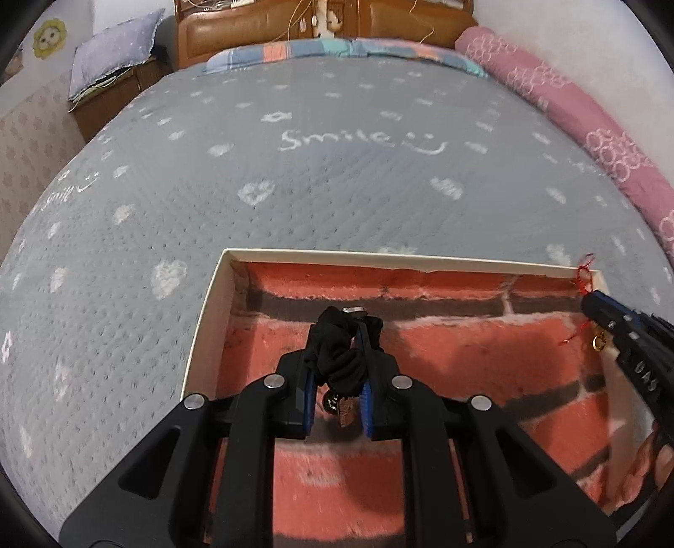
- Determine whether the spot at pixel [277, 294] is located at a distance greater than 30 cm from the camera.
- no
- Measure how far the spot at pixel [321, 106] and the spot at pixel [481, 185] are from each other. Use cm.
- 31.0 cm
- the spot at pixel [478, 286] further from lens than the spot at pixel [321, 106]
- no
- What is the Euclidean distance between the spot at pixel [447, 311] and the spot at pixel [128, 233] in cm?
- 32.2 cm
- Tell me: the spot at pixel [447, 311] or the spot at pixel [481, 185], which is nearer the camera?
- the spot at pixel [447, 311]
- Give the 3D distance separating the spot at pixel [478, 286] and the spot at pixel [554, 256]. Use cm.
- 13.6 cm
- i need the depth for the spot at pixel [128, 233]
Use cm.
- 21.9 cm
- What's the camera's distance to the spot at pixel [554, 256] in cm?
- 20.9 cm
